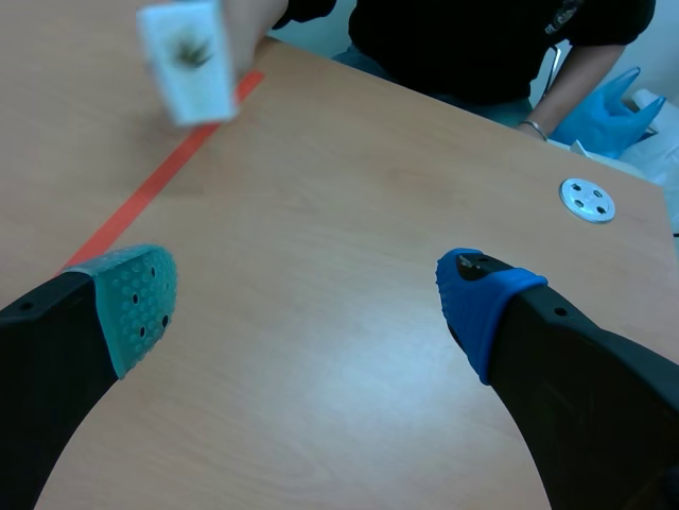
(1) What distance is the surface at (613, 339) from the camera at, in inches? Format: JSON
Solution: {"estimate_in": 2.7}
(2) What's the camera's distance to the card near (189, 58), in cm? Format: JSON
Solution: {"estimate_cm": 33.3}
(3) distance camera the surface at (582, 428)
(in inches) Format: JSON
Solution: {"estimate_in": 2.8}
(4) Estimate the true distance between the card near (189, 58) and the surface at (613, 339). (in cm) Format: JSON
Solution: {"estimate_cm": 35.9}
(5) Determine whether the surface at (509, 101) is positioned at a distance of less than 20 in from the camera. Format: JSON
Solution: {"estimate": false}
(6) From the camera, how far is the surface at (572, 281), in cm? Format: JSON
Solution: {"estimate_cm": 46.1}
